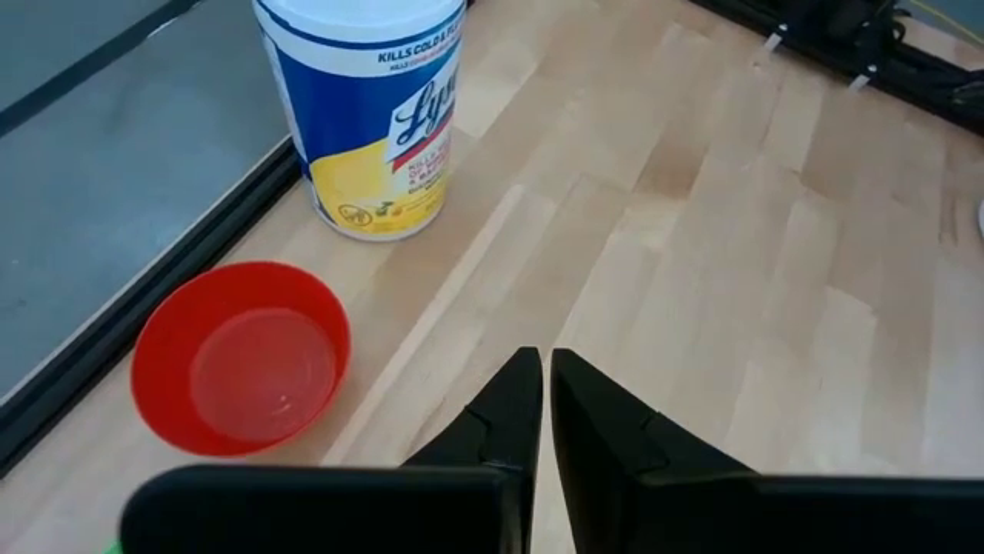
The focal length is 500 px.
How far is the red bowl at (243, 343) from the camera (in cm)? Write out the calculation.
True size ≈ 11.5 cm
Edge pixels: (211, 272), (269, 445)
Size in pixels = √((269 − 211)² + (445 − 272)²) = 182 px
Distance from the camera = focal length × true size / size in pixels = 500 × 11.5 / 182 = 31.6 cm
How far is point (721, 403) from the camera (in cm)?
36.5
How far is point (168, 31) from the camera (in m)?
1.630
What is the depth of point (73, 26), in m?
1.577
